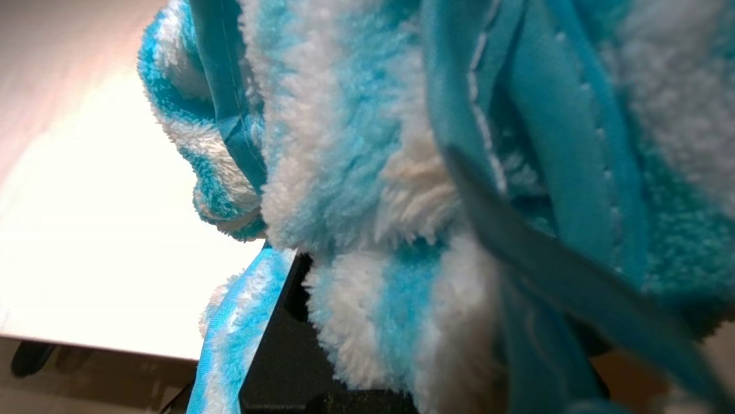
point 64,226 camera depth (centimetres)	38.6
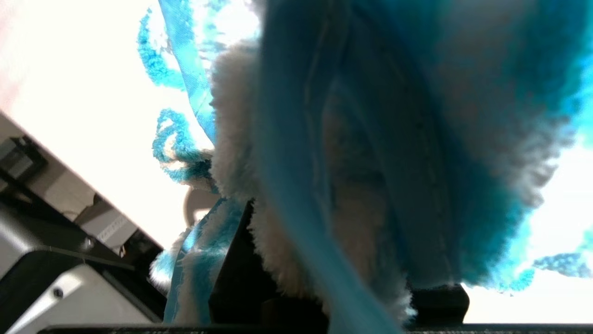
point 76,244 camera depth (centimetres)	27.7
